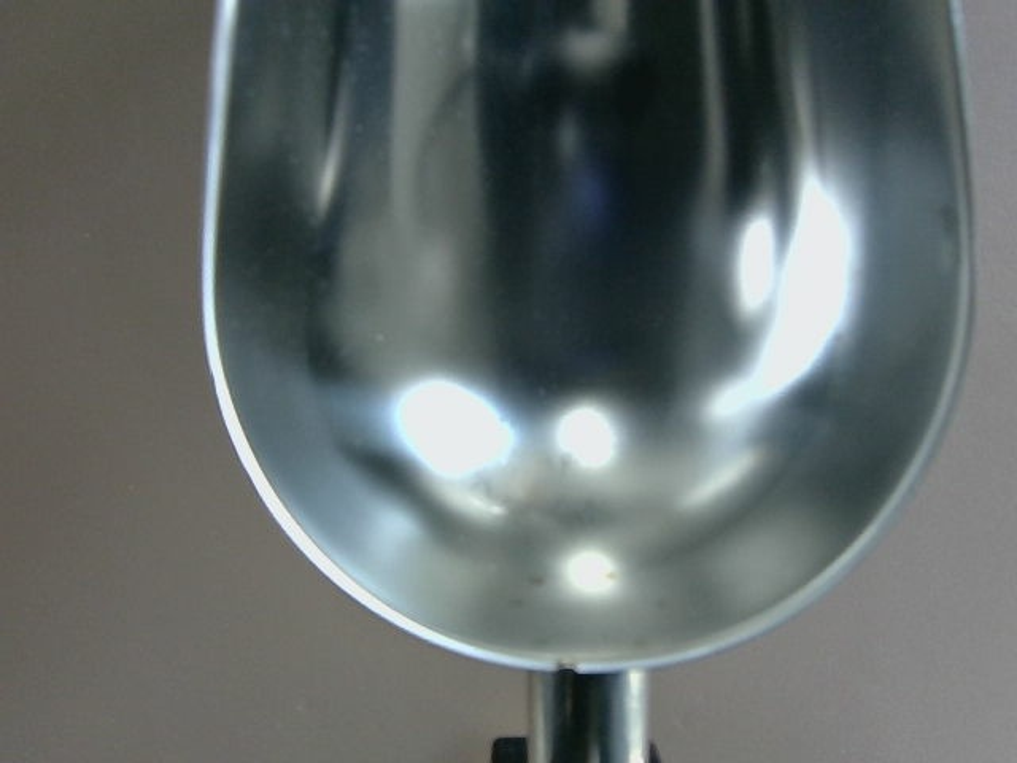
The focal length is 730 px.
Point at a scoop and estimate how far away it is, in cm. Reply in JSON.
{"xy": [588, 318], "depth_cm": 10.0}
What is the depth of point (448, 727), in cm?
36.8
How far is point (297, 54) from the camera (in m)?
0.098
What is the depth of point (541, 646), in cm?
8.8
